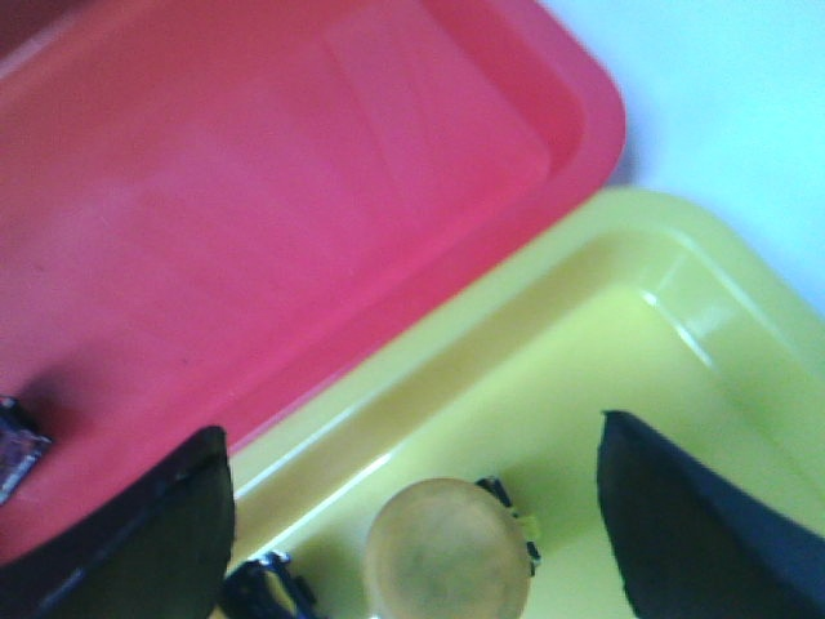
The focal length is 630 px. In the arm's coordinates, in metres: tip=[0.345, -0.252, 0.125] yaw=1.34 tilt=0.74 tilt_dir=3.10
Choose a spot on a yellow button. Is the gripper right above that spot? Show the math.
Yellow button: pixel (445, 548)
Where the gripper would land: (453, 485)
Gap right in the image ≈ -0.003 m
Gap up in the image ≈ -0.014 m
Image right, in the arm's axes = (cos(yaw), sin(yaw)) = (cos(1.34), sin(1.34)) = (0.229, 0.973)
Image up, in the arm's axes = (-sin(yaw), cos(yaw)) = (-0.973, 0.229)
Move = gap right × image right + gap up × image up = -0.003 × (0.229, 0.973) + (-0.014) × (-0.973, 0.229) = (0.013, -0.006) m
Goal = tip + move = (0.345, -0.252) + (0.013, -0.006) = (0.358, -0.258) m
Length of the move = √(0.013² + (-0.006)²) = 0.014 m
Lined up (within 0.02 m)? 0.014 < 0.02, so yes
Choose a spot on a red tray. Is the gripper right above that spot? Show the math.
Red tray: pixel (259, 194)
Where the gripper would land: (453, 485)
Gap right in the image ≈ -0.086 m
Gap up in the image ≈ 0.127 m
Image right, in the arm's axes = (cos(yaw), sin(yaw)) = (cos(1.34), sin(1.34)) = (0.229, 0.973)
Image up, in the arm's axes = (-sin(yaw), cos(yaw)) = (-0.973, 0.229)
Move = gap right × image right + gap up × image up = -0.086 × (0.229, 0.973) + 0.127 × (-0.973, 0.229) = (-0.143, -0.055) m
Goal = tip + move = (0.345, -0.252) + (-0.143, -0.055) = (0.202, -0.307) m
Length of the move = √((-0.143)² + (-0.055)²) = 0.153 m
Lined up (within 0.02 m)? 0.153 ≥ 0.02, so no
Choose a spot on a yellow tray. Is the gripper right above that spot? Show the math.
Yellow tray: pixel (670, 324)
Where the gripper would land: (453, 485)
Gap right in the image ≈ 0.069 m
Gap up in the image ≈ 0.055 m
Image right, in the arm's axes = (cos(yaw), sin(yaw)) = (cos(1.34), sin(1.34)) = (0.229, 0.973)
Image up, in the arm's axes = (-sin(yaw), cos(yaw)) = (-0.973, 0.229)
Move = gap right × image right + gap up × image up = 0.069 × (0.229, 0.973) + 0.055 × (-0.973, 0.229) = (-0.038, 0.080) m
Goal = tip + move = (0.345, -0.252) + (-0.038, 0.080) = (0.307, -0.172) m
Length of the move = √((-0.038)² + 0.080²) = 0.089 m
Lined up (within 0.02 m)? 0.089 ≥ 0.02, so no
